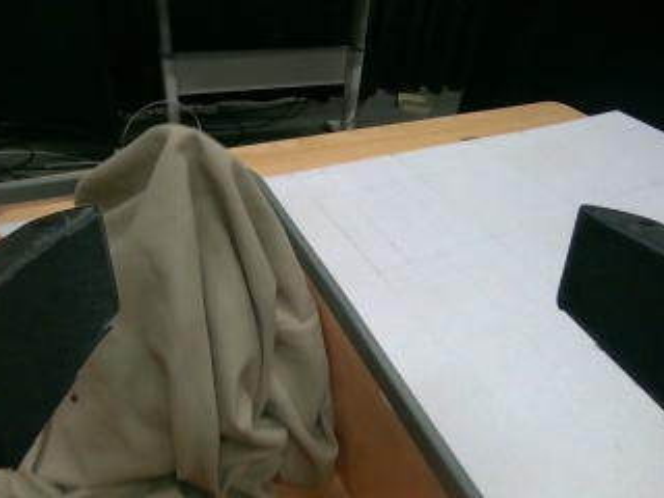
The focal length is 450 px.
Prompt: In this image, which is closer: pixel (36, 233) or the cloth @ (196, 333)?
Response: I'd say pixel (36, 233).

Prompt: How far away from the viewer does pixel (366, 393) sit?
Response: 7.1 inches or so.

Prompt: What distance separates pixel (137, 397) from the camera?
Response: Roughly 6.3 inches from the viewpoint.

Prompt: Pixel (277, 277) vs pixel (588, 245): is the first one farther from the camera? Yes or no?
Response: Yes.

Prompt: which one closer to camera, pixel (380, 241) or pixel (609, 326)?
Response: Pixel (609, 326), I think.

